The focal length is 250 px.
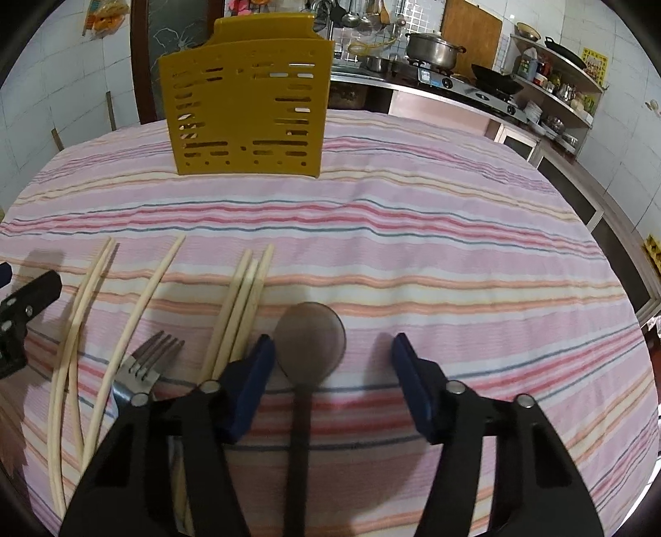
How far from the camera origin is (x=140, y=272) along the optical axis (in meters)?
0.14

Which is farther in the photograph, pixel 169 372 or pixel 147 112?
pixel 147 112

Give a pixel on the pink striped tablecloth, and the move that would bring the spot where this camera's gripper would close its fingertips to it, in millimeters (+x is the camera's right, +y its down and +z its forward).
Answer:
[434,256], offset (73, -47, 45)

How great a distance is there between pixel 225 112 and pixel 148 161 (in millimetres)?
142

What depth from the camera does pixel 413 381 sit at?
8.6cm

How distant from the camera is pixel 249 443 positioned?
0.09 meters

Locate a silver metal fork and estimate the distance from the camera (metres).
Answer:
(144, 364), 0.103 metres

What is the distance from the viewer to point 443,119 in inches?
36.26

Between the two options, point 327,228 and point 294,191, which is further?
point 294,191

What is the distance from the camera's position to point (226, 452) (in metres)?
0.09

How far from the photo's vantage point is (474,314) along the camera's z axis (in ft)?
0.48

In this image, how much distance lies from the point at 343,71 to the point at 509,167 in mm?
898

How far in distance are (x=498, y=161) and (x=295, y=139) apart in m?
0.34

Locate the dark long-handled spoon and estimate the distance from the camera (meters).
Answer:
(307, 364), 0.118 meters

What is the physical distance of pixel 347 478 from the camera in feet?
0.28

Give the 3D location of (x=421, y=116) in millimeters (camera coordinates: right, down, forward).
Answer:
(388, -668, 900)

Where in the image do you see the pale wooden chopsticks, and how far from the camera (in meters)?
[244, 305], 0.135 meters

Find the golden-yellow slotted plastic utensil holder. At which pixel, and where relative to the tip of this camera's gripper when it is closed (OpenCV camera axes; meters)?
[247, 103], offset (-0.071, -0.177, 0.042)

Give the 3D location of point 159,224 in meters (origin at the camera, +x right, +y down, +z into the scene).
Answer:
(-0.138, -0.037, 0.168)

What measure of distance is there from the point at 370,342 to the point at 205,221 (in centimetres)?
14.5

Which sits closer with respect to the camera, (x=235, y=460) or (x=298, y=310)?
(x=235, y=460)

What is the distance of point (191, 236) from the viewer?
0.16 metres
